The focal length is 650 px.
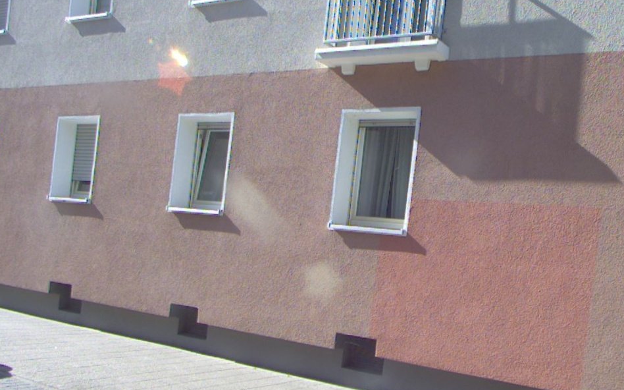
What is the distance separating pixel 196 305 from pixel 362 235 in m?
2.79

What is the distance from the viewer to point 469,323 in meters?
6.69

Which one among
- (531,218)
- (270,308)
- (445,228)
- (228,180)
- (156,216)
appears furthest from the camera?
(156,216)

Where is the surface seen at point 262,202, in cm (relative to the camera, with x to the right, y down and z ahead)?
(-62, 11, 866)

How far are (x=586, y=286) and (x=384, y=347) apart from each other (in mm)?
2386

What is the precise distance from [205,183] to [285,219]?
220 centimetres

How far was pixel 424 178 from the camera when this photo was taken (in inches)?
287

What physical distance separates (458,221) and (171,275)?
4.46 metres

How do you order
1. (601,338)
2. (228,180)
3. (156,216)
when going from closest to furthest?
(601,338)
(228,180)
(156,216)

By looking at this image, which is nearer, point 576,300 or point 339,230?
point 576,300

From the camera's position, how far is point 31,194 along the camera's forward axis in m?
11.7

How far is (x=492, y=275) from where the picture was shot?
21.7ft

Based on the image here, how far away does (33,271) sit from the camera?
11440 millimetres

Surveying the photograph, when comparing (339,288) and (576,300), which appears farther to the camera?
(339,288)

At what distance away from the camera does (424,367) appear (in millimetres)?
6906

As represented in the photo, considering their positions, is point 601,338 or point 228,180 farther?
point 228,180

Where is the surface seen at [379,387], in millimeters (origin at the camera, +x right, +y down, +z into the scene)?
(790, 2170, 7426)

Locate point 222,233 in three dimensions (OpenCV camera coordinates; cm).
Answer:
(-119, 52, 902)

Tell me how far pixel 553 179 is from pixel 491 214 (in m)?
0.73

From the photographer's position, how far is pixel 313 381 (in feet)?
25.9

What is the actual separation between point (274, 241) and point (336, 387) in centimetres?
198

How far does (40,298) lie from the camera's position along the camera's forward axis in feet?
37.9

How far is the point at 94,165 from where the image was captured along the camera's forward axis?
10.8 metres
